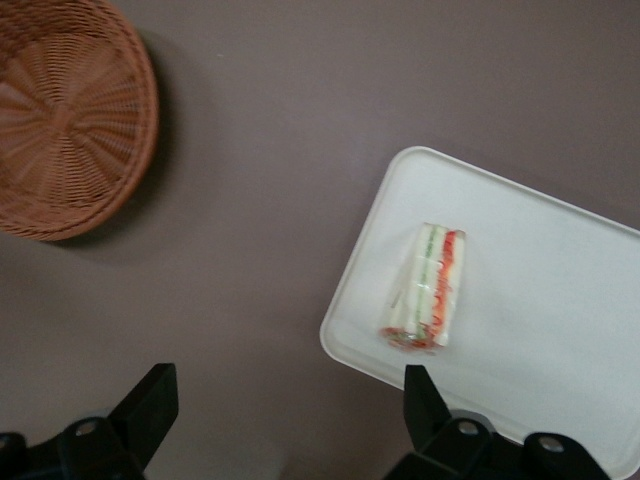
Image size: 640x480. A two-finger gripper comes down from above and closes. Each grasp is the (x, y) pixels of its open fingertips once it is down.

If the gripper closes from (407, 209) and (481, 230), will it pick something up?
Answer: No

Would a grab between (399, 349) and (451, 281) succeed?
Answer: No

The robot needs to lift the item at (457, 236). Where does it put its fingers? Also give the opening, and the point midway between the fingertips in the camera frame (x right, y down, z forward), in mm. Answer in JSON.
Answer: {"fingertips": [[383, 302], [467, 329]], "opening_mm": 84, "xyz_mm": [99, 68, 374]}

